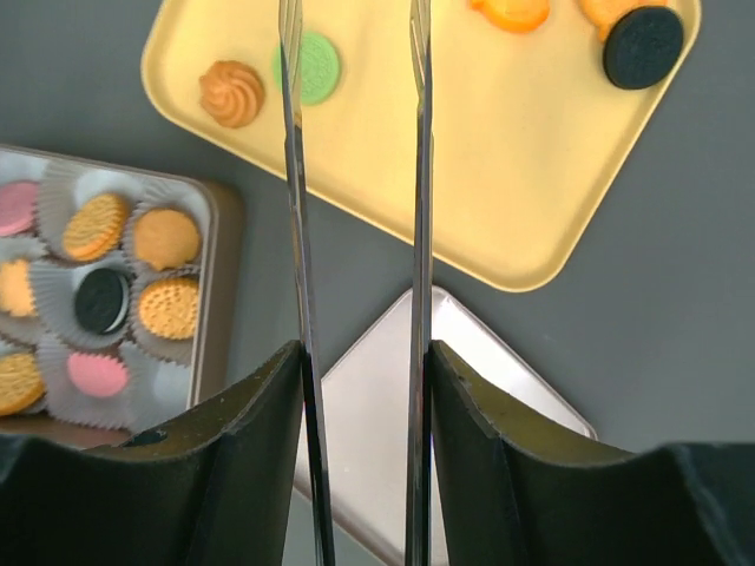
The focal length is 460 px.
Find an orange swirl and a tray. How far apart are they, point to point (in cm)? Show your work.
Orange swirl: pixel (231, 92), depth ≈ 29.5 cm
Tray: pixel (519, 165), depth ≈ 30.9 cm
Difference in the image plane ≈ 19.4 cm
Depth difference = 30.9 - 29.5 = 1.4 cm
Distance = √(difference in the image plane² + depth difference²) = √(19.4² + 1.4²) = 19.5 cm
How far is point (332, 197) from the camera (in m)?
0.32
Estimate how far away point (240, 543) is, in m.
0.07
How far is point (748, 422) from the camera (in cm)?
33.5
